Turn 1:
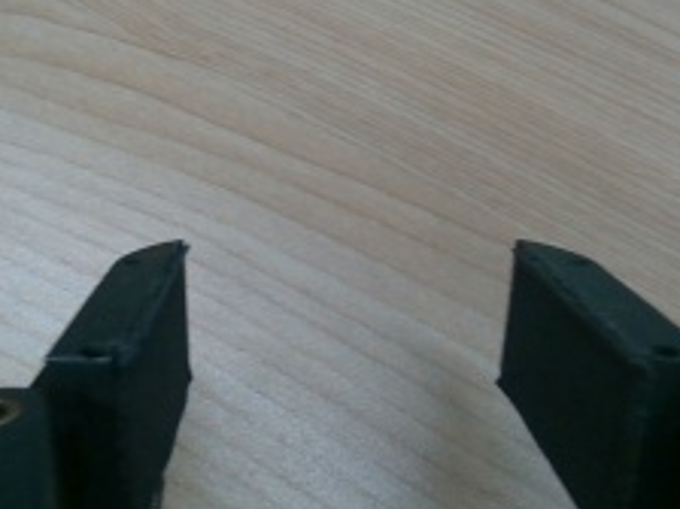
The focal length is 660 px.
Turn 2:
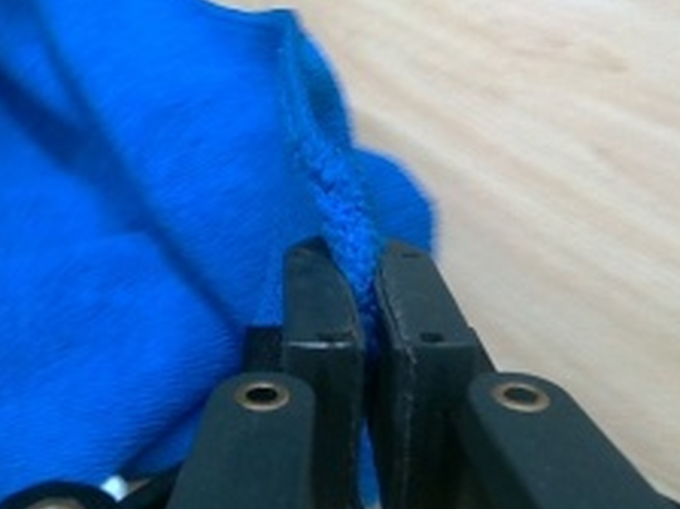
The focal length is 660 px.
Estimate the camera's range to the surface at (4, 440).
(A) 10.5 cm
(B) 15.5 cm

(B) 15.5 cm

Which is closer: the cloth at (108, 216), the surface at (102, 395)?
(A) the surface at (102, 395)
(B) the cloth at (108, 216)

(A) the surface at (102, 395)

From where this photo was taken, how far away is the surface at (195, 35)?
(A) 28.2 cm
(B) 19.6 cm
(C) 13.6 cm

(B) 19.6 cm

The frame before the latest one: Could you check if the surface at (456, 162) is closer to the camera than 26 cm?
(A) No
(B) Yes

(B) Yes

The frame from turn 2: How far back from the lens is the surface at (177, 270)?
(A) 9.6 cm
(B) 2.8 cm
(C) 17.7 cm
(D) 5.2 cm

(C) 17.7 cm

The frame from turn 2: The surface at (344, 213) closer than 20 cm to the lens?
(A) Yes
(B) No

(A) Yes

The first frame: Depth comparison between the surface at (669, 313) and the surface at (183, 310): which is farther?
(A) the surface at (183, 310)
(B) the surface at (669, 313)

(B) the surface at (669, 313)

